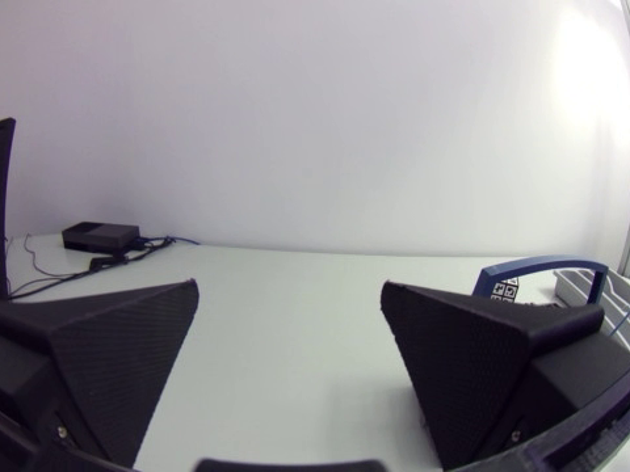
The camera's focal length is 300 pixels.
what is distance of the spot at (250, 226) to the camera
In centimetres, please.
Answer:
81.3 centimetres
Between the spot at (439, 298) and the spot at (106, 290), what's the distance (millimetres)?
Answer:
655 millimetres
